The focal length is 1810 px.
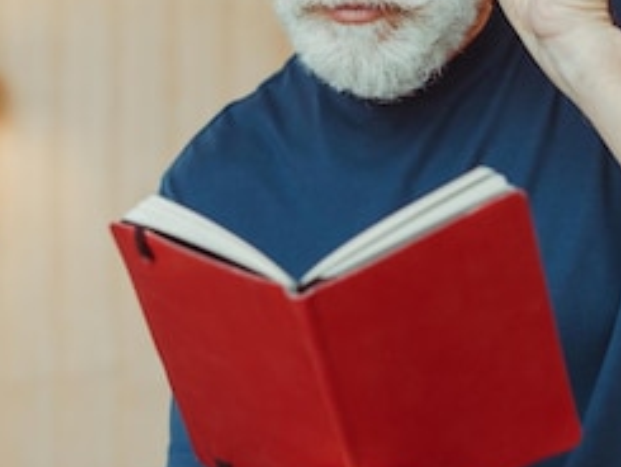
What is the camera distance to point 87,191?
2.99m

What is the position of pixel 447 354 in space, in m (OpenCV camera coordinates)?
(0.07, 0.06, 0.94)

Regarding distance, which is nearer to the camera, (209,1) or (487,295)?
(487,295)

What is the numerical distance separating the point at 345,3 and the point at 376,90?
68 millimetres

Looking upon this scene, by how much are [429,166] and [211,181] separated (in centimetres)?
18

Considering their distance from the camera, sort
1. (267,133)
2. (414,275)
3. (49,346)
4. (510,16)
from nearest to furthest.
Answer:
(414,275)
(510,16)
(267,133)
(49,346)

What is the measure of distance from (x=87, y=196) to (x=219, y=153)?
5.20 ft

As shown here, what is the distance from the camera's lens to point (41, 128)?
2997 millimetres

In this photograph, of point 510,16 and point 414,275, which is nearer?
point 414,275

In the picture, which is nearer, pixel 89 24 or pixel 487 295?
pixel 487 295

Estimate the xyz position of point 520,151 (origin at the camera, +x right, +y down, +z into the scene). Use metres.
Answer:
(0.15, -0.06, 1.33)

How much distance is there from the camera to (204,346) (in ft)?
3.35

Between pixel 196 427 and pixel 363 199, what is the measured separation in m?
0.30

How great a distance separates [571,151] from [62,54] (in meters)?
1.81

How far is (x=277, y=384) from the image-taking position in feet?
3.17

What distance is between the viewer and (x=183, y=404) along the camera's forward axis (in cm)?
111

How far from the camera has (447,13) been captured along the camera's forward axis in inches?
52.7

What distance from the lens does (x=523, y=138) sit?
1.33 m

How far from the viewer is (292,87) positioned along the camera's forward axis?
1.46 metres

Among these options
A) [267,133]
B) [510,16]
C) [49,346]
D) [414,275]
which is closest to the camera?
[414,275]

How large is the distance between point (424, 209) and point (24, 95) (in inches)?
85.0

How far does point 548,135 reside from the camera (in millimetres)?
1328

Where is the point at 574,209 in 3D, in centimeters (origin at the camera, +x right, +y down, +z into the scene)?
(19, -2, 129)
